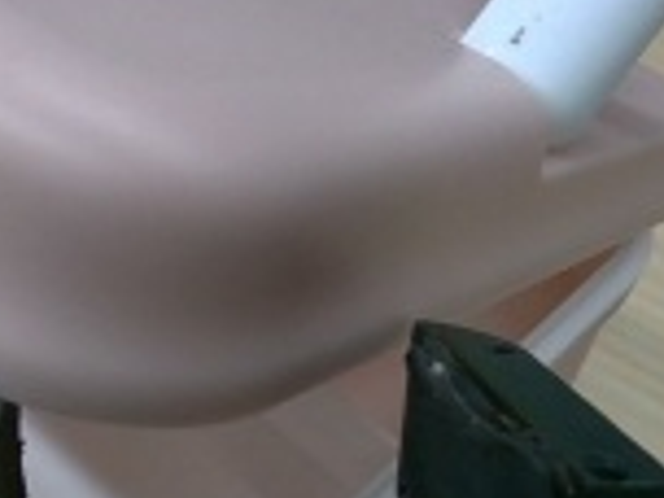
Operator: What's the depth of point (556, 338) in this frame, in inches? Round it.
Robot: I'd say 7 in.
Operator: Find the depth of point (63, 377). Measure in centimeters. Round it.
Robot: It's about 8 cm away.
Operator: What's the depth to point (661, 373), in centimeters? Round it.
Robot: Approximately 33 cm.
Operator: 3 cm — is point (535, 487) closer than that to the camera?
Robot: no
